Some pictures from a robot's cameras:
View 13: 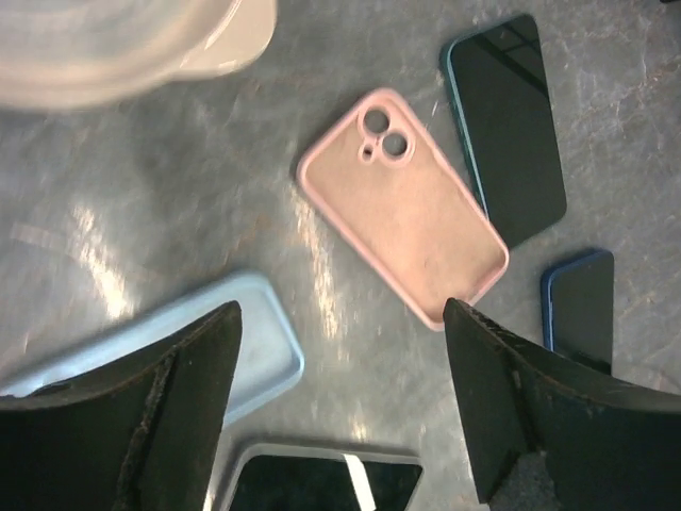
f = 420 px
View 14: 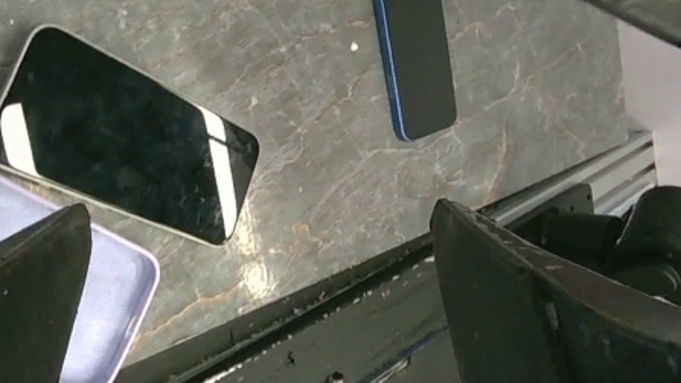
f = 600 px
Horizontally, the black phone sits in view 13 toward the right.
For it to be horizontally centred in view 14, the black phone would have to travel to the right.
